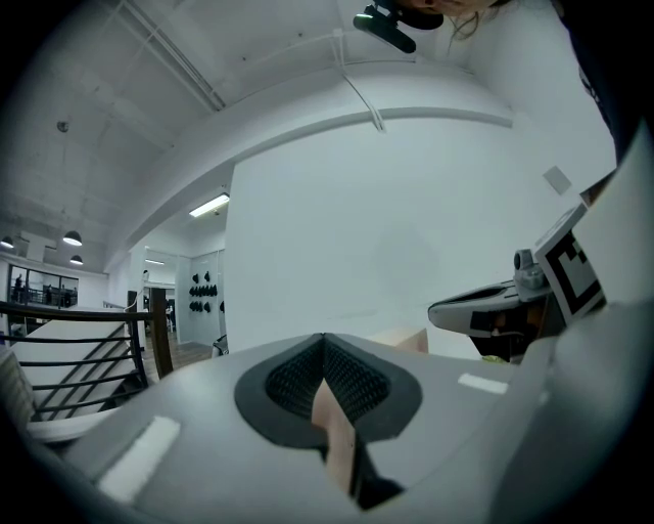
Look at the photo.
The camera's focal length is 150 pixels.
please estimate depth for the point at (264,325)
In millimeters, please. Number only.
694

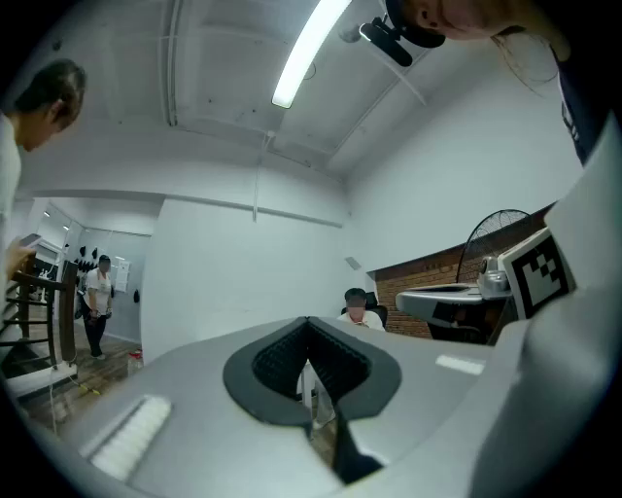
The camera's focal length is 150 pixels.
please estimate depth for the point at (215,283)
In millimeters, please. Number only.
1233

